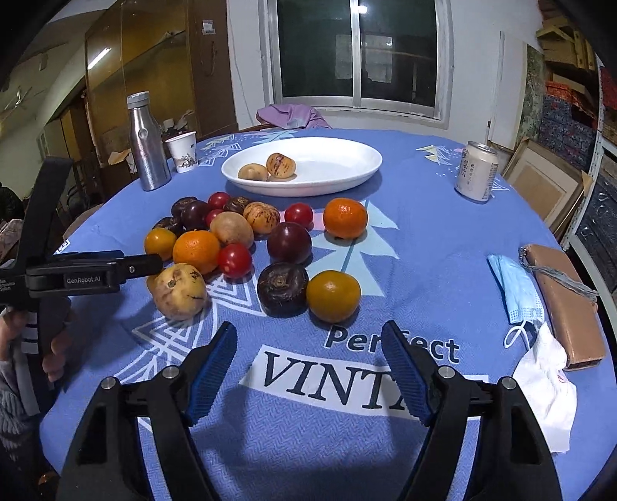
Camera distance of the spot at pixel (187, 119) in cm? 110.0
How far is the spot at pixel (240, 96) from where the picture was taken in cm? 126.1
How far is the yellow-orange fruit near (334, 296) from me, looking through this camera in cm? 15.3
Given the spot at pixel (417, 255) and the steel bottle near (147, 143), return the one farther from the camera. steel bottle near (147, 143)
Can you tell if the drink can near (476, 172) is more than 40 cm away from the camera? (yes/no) No.
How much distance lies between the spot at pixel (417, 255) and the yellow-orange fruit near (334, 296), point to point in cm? 11.6
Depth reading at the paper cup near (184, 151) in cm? 42.5
